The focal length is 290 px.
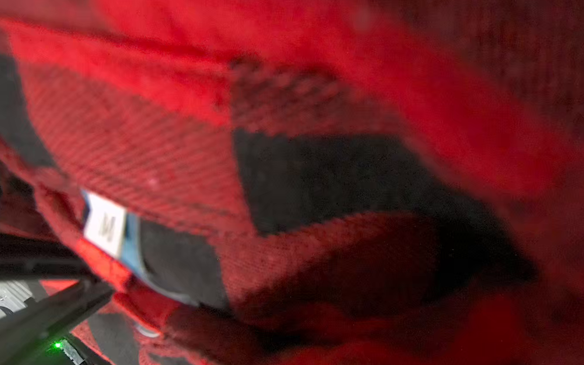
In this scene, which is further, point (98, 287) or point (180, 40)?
point (98, 287)

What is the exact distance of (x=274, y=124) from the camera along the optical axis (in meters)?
0.046

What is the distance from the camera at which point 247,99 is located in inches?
1.79

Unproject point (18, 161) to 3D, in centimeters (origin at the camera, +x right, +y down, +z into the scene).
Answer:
(-6.8, -0.5, 7.1)

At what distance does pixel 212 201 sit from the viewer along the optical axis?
5.3 centimetres

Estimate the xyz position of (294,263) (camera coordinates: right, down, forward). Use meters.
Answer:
(0.000, 0.016, 0.059)

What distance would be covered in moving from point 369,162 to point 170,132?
33mm

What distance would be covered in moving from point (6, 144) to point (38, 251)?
0.041m

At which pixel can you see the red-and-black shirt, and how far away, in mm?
(171, 155), 51 mm

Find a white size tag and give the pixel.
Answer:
[104,226]

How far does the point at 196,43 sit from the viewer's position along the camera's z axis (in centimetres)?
4.6

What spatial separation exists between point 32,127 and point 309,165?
59 mm

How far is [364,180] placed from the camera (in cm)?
5.0

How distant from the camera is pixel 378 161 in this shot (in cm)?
4.9

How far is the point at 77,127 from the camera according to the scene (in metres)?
0.054

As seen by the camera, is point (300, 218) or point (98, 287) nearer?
point (300, 218)

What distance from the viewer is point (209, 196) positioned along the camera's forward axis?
0.052 m
